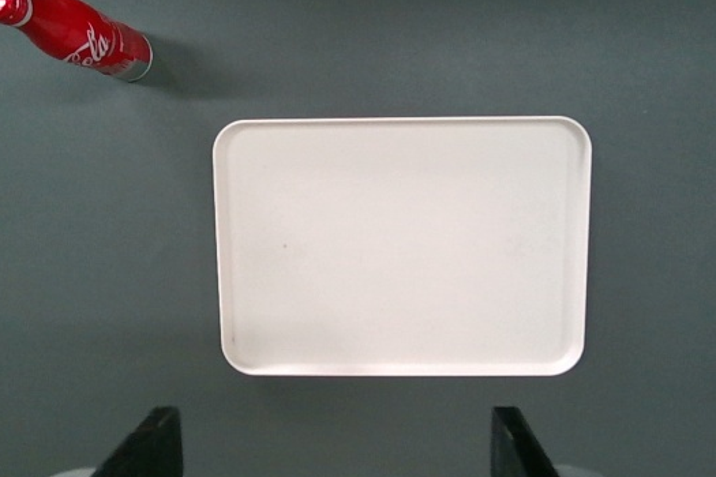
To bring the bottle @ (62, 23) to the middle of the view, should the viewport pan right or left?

left

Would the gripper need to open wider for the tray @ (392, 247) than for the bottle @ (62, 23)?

yes

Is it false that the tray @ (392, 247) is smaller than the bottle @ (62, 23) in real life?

yes

